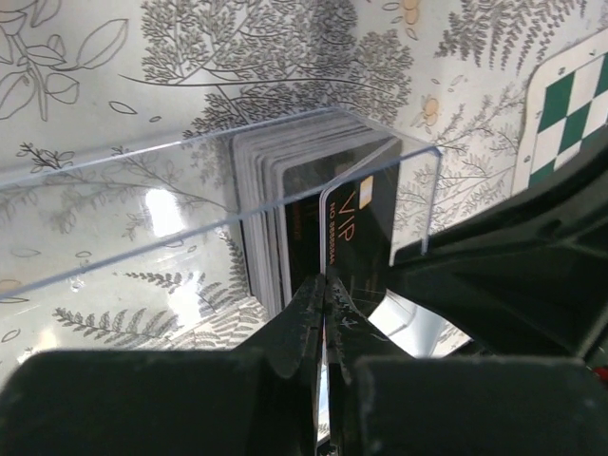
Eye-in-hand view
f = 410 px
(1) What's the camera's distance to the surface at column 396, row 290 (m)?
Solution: Approximately 0.180m.
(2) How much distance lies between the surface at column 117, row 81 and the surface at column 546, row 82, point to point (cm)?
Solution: Approximately 27.2cm.
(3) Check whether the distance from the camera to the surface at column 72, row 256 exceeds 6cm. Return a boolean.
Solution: True
